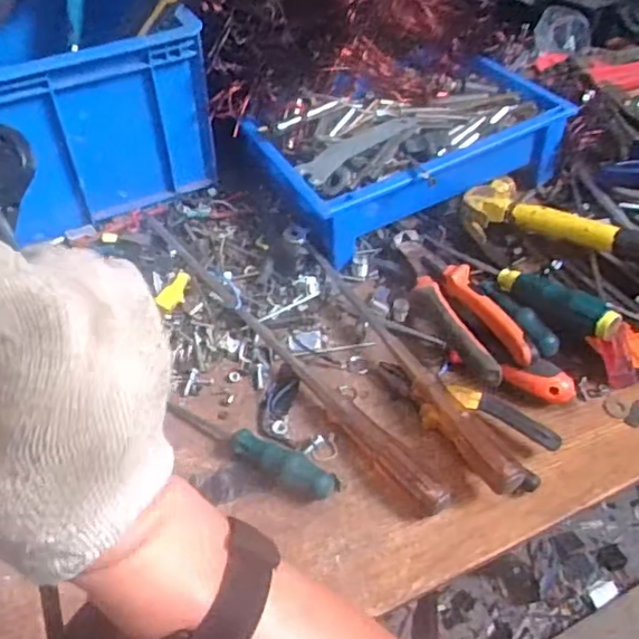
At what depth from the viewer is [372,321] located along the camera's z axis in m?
0.590

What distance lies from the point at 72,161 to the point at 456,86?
1.358 ft

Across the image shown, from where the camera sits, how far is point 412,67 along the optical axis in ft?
2.436

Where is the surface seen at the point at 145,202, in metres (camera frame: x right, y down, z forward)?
(-0.185, -0.124, 0.714)

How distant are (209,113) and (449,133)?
0.245m

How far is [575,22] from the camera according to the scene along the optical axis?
2.936 feet

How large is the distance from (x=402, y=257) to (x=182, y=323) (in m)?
0.217

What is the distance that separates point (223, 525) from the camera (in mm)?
295

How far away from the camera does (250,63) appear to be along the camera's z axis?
2.127 ft

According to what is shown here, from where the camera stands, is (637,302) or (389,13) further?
(389,13)

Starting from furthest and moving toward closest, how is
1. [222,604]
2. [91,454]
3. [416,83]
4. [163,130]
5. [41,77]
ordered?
[416,83] → [163,130] → [41,77] → [222,604] → [91,454]

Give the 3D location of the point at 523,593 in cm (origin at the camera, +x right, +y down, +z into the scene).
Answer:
(36.8, 49.4, 121.2)

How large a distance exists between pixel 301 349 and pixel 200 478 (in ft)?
0.469

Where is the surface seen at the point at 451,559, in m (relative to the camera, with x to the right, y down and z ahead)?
(0.093, 0.168, 0.471)

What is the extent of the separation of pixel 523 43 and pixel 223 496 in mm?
711

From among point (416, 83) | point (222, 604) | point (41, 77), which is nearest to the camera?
point (222, 604)

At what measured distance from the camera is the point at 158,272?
64.4cm

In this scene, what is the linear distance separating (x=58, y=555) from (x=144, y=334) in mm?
84

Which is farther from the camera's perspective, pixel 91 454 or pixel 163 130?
pixel 163 130

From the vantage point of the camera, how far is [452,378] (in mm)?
571

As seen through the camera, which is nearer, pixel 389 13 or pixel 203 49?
pixel 203 49

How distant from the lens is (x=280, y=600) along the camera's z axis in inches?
11.45

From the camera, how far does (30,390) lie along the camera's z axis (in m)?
0.204
